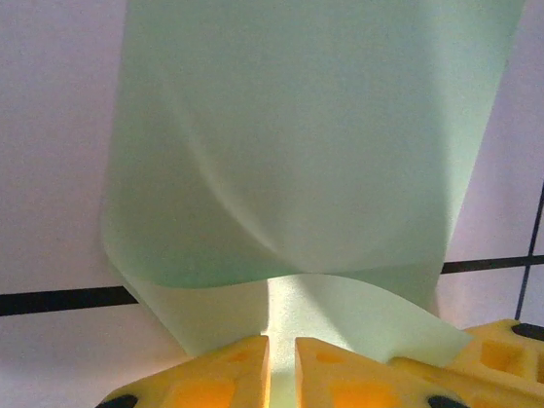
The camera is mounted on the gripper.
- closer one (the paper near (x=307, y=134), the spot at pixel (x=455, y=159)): The paper near (x=307, y=134).
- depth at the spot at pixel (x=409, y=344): 11.1 cm.
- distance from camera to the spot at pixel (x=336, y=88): 9.3 cm.
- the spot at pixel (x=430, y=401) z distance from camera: 6.1 cm.
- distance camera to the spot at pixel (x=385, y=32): 9.8 cm.
